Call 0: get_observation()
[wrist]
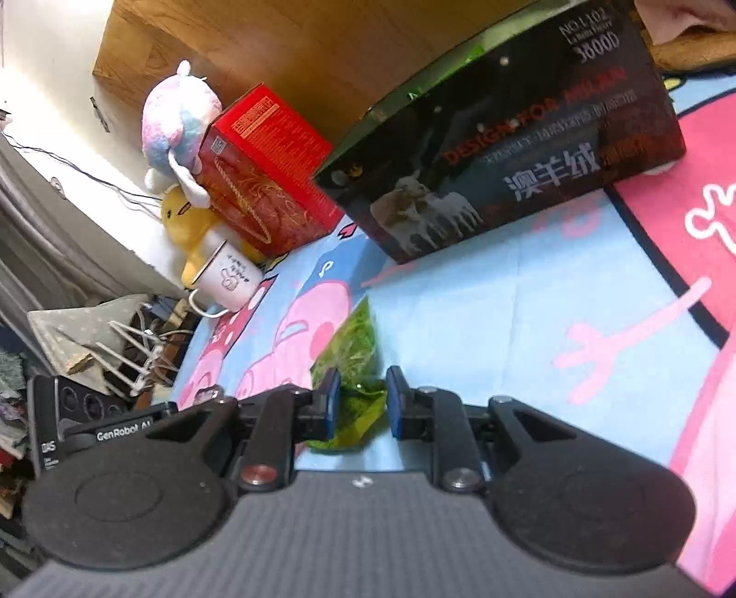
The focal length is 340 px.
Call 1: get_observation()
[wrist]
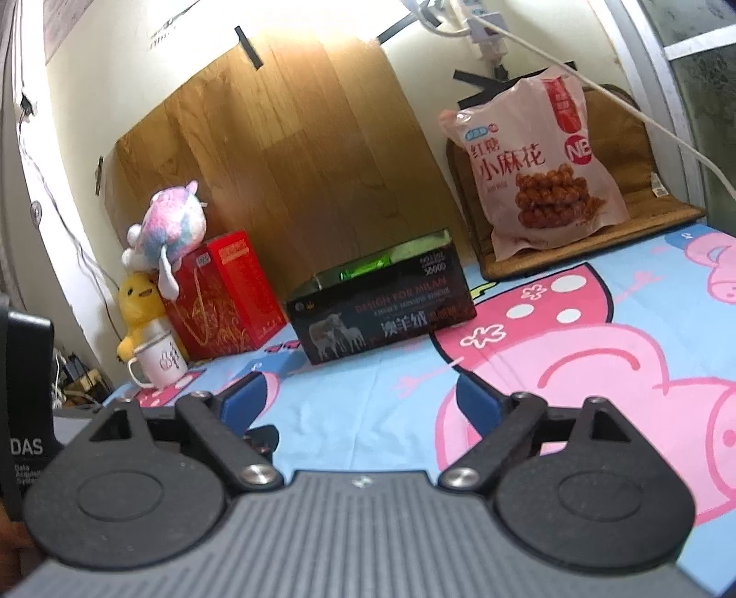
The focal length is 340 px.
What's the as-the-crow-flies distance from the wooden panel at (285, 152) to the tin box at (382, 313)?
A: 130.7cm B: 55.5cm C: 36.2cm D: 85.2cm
C
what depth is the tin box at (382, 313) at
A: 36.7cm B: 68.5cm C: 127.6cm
A
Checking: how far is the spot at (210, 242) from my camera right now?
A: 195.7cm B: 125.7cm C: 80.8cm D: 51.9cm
D
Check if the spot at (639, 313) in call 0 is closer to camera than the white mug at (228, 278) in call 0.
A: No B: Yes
B
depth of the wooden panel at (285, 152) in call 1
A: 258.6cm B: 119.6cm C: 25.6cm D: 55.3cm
D
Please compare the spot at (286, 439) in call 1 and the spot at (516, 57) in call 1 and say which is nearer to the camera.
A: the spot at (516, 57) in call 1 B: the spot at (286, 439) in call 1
B
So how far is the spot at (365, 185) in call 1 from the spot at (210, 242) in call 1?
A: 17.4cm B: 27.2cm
B
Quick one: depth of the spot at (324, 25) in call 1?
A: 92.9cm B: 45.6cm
B
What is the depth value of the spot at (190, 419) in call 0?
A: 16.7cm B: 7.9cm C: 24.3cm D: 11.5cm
B
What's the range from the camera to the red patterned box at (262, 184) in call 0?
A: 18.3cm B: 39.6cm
B
